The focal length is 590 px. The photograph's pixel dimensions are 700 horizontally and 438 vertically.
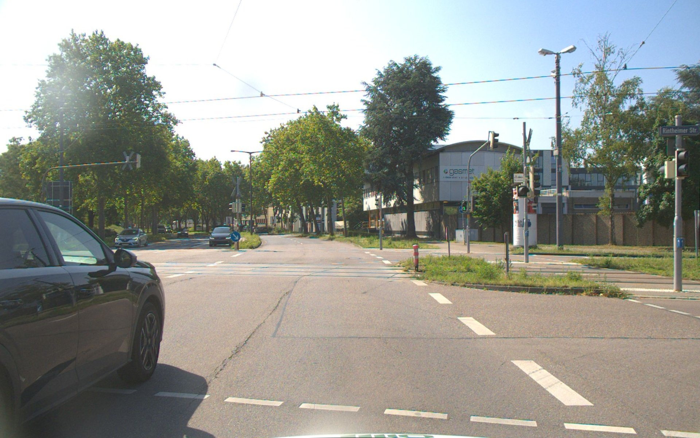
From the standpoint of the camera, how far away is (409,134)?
58.3 meters

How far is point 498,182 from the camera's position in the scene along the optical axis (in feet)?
157

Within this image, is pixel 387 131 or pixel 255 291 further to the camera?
pixel 387 131

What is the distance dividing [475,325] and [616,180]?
114 feet

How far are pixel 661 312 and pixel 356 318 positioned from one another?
527cm

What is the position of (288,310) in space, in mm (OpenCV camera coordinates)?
(-1179, 1577, 10249)

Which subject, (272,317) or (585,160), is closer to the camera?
(272,317)

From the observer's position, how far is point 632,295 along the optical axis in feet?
39.6

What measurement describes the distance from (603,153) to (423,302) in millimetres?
32752

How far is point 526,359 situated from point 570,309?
13.3 feet

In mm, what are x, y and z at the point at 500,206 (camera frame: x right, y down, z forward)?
(11571, -697, 46973)

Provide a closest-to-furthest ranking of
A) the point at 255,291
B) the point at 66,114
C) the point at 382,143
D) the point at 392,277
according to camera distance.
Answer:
the point at 255,291 → the point at 392,277 → the point at 66,114 → the point at 382,143

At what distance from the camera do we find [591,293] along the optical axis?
12.2m

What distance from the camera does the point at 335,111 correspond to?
56614 mm

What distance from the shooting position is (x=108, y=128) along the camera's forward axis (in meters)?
48.6

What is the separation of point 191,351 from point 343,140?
1950 inches

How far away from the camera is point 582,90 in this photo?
40395mm

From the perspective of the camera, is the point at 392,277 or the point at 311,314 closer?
the point at 311,314

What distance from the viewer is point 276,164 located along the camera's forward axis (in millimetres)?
78269

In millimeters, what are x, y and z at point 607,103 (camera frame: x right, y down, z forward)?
(17413, -7393, 40756)

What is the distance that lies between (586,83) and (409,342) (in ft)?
123

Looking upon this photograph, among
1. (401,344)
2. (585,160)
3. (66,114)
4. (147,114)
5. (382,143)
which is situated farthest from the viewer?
(382,143)

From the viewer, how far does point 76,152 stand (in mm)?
47355
